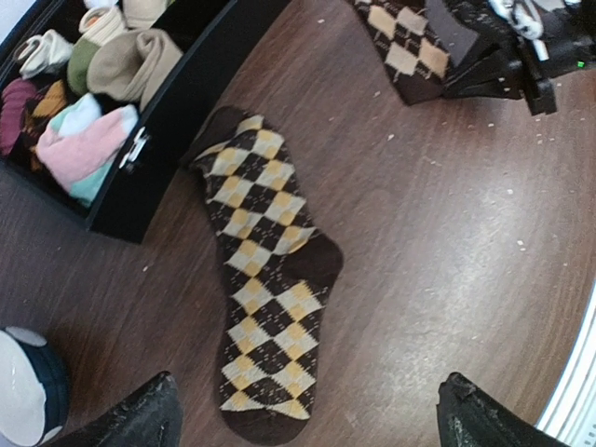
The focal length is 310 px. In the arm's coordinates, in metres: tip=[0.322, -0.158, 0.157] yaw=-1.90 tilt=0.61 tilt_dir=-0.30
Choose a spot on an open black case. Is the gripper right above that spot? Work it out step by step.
Open black case: pixel (159, 140)
Going straight down, the gripper lands at: (312, 336)
Gap right in the image ~ -0.116 m
Gap up in the image ~ 0.143 m
Image right, in the arm's axes = (cos(yaw), sin(yaw)) = (cos(-1.90), sin(-1.90)) = (-0.323, -0.946)
Image up, in the arm's axes = (-sin(yaw), cos(yaw)) = (0.946, -0.323)
Move = gap right * image right + gap up * image up = -0.116 * (-0.323, -0.946) + 0.143 * (0.946, -0.323) = (0.173, 0.064) m
Goal = tip + move = (0.322, -0.158) + (0.173, 0.064) = (0.495, -0.094) m
Distance to move = sqrt(0.173**2 + 0.064**2) = 0.184 m
Lined up (within 0.02 m)? 0.184 >= 0.02, so no
